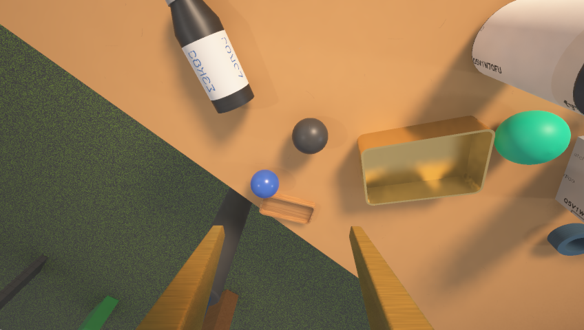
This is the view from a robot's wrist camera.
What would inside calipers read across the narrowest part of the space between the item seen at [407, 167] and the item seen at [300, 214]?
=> Approx. 3.0 inches
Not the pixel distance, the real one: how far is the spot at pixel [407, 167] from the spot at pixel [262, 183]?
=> Approx. 7.6 inches
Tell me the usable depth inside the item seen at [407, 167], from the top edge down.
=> Approx. 1.3 inches
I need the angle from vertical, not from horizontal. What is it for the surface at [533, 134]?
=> Approx. 42 degrees
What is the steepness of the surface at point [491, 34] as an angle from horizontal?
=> Approx. 90 degrees
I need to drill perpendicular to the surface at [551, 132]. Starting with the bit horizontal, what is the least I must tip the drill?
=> Approx. 52 degrees
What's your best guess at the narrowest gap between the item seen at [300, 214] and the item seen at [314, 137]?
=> Approx. 3.8 inches
